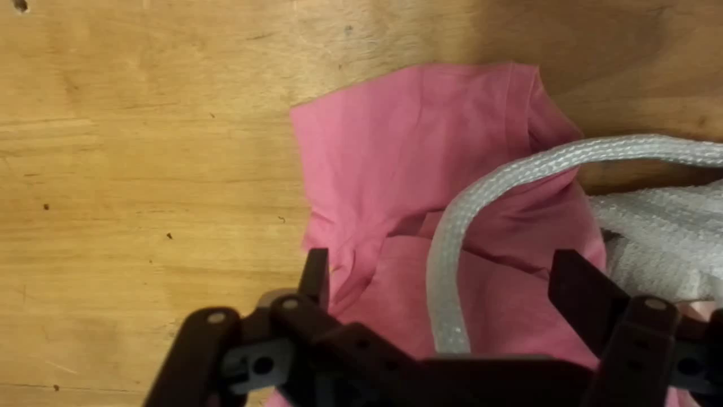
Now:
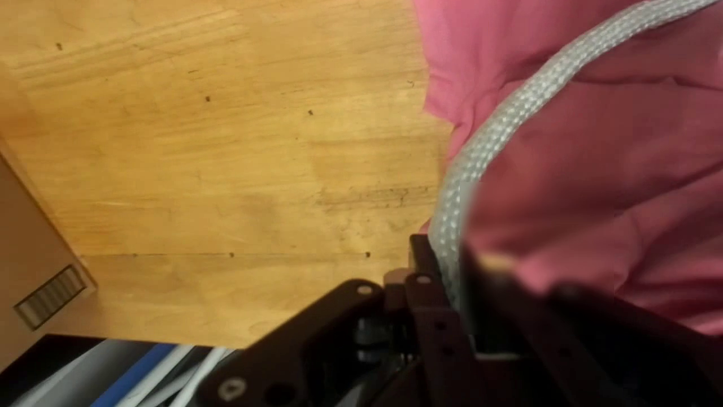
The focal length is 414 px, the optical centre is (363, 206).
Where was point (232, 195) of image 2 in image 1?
[66, 317]
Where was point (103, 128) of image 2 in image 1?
out of view
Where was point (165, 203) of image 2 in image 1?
out of view
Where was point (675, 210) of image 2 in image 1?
hidden
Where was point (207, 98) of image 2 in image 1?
[45, 206]
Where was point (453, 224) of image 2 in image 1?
moved
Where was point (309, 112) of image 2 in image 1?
[168, 235]
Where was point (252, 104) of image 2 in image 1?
[101, 219]
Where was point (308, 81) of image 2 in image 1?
[169, 203]
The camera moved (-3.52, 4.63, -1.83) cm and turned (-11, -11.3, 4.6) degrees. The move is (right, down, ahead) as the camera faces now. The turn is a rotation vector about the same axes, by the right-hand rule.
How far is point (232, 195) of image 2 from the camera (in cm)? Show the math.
In image 1: (66, 317)
Lens distortion: small
With the camera's turn undone = (66, 317) rotated by (11, 11.3, -4.6) degrees = (188, 245)
Disparity in y = 245 - 195 = 50 px
Pixels from centre = 245 - 206 = 39 px
Depth = (focal length · move down - pixels from centre · move ahead) / disparity = (414 · 4.63 - 39 · (-1.83)) / 50 = (1916.82 - (-71.37)) / 50 = 1988.19 / 50 = 39.8 cm
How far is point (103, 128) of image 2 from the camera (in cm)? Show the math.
In image 1: out of view, so can't triangulate
Depth by eye ≈ 39.9 cm
